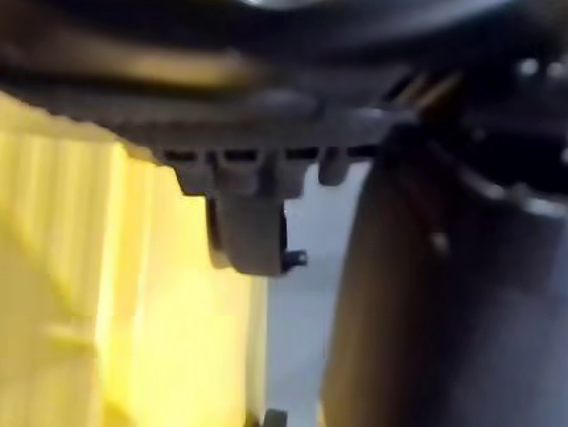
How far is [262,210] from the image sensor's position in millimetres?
211

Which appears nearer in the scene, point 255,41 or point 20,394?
point 255,41

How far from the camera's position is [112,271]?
120 millimetres

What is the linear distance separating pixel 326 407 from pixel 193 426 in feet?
0.495

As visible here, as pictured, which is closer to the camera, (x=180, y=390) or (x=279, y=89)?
(x=279, y=89)

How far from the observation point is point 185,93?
0.052 m

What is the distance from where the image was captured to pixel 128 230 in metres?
0.126

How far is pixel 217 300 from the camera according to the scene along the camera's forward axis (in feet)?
0.813

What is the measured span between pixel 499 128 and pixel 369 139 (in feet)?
0.070

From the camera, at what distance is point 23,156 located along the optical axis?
0.118 meters

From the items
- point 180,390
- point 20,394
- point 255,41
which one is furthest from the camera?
point 180,390

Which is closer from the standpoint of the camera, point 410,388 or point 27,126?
point 410,388

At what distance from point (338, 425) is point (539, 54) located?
63mm

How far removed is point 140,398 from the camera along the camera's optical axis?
0.418 feet

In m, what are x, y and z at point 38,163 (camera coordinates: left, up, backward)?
(0.075, 0.015, -0.117)

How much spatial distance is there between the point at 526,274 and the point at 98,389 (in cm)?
11.5

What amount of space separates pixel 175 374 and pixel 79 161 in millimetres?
100

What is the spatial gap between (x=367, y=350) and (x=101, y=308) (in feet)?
0.284

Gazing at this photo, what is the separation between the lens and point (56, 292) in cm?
11.2

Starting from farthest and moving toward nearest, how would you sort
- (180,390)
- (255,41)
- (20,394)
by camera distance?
(180,390) → (20,394) → (255,41)

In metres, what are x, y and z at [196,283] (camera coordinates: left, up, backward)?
(0.046, -0.037, -0.200)

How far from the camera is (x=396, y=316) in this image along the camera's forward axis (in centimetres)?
5.6

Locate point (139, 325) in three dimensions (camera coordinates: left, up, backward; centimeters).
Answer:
(4.8, -3.8, -12.6)
